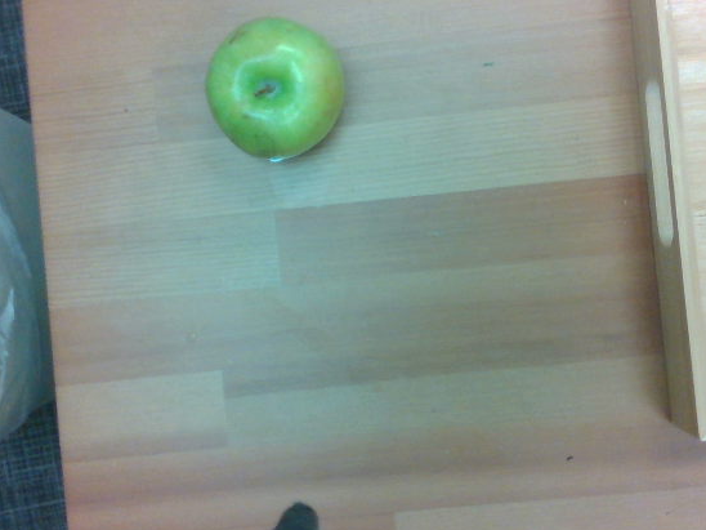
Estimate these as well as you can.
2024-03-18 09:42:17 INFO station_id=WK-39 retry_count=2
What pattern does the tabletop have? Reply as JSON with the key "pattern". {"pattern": "wood grain in joined strips"}
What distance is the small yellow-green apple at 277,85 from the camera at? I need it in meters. About 0.372 m.
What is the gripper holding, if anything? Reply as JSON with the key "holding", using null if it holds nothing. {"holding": null}
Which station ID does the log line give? The log line gives the station ID as WK-39.
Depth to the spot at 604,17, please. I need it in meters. About 0.417 m.
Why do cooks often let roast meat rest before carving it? Resting helps the meat keep more of its juices when it is carved.
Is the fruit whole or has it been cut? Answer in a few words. Whole and uncut
